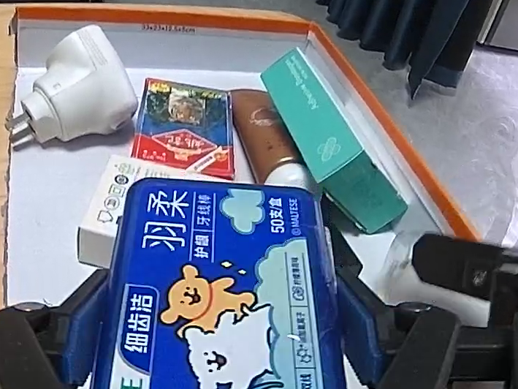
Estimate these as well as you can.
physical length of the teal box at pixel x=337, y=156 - 12 cm
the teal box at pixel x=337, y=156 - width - 3 cm
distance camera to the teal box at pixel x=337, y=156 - 27 cm
